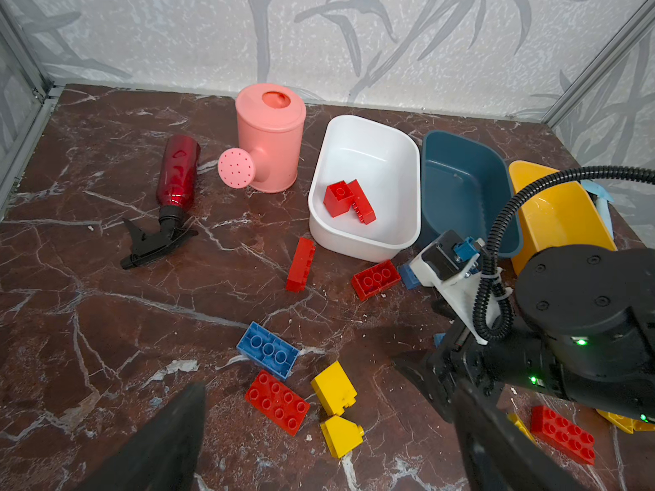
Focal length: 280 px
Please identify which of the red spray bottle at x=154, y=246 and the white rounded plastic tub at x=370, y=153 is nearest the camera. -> Going with the red spray bottle.
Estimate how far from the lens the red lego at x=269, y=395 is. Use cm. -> Roughly 29.8 centimeters from the viewpoint.
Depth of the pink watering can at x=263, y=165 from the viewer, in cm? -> I'd estimate 39.4 centimeters.
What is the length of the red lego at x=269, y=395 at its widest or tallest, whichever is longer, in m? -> Around 0.063 meters long.
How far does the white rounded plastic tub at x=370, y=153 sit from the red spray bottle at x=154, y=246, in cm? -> I get 38.8 centimeters.
